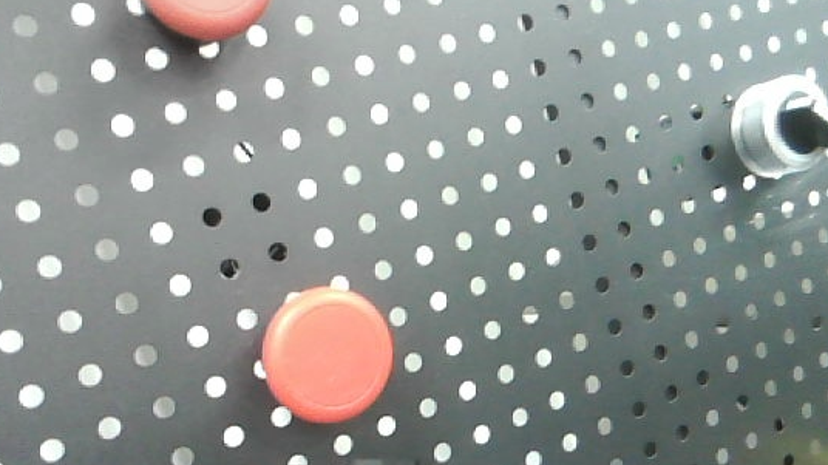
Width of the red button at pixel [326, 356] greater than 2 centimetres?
yes
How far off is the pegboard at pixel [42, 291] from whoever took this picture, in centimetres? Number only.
21.5
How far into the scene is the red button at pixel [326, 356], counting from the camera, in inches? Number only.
8.7
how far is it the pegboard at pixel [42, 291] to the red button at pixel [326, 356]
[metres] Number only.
0.082
